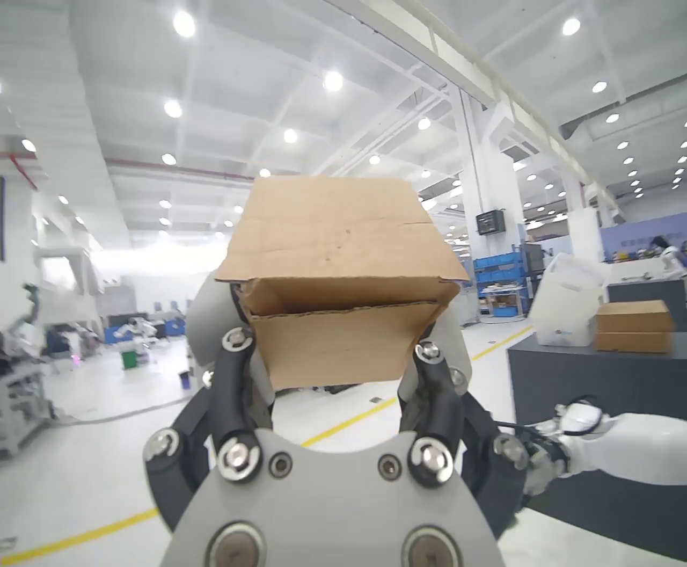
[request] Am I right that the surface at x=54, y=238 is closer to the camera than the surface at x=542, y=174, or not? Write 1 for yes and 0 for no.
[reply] 1
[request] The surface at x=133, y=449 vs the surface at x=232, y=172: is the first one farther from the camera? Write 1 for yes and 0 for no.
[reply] 0
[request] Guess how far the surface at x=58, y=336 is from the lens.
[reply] 657 centimetres
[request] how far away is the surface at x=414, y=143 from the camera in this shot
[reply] 776 centimetres
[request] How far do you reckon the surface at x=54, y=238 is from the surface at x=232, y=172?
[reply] 545 centimetres
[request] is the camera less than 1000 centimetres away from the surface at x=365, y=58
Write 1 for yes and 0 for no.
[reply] 1
